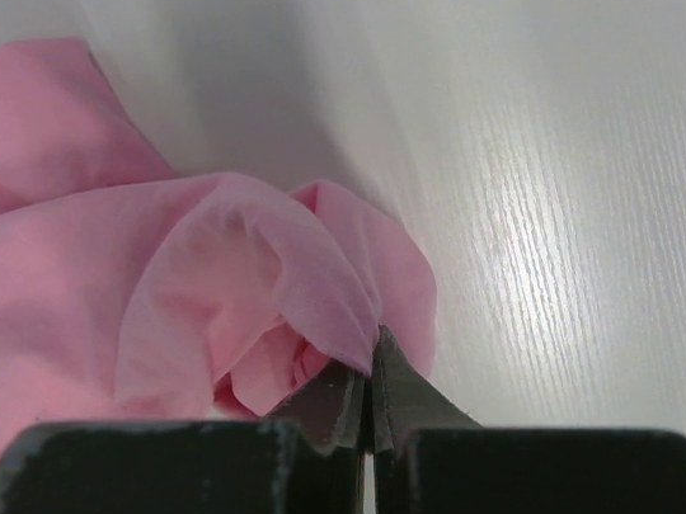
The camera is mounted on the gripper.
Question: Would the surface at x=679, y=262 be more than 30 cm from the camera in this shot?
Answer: no

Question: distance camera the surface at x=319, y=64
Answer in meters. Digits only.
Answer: 0.236

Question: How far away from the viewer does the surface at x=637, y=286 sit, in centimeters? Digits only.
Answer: 23.9

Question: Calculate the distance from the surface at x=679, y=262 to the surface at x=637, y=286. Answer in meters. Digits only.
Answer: 0.023

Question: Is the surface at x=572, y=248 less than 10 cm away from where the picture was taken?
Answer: no

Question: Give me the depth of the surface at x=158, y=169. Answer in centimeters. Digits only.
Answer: 24.7

